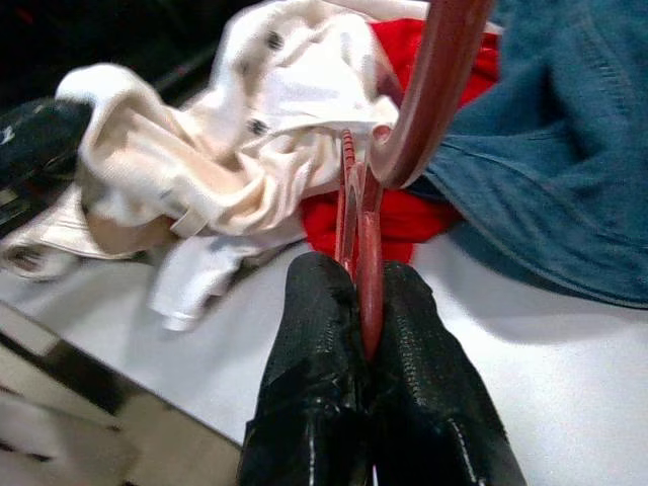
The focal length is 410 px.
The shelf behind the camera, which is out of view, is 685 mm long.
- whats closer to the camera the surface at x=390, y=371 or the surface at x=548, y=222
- the surface at x=390, y=371
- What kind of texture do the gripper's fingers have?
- Finely ridged or textured
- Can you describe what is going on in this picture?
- A gripper with two dark fingers is holding a reddish tool-like object above a pale surface. Several pieces of crumpled fabric are piled up beyond it. Part of the floor can be seen past the edge of the surface at the lower left.
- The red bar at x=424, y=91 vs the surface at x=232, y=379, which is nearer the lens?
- the red bar at x=424, y=91
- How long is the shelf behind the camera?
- 685 mm
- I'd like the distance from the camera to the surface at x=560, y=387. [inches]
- roughly 6.9 in
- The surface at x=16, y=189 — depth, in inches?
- roughly 8.9 in
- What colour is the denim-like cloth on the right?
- The denim-like cloth is blue.
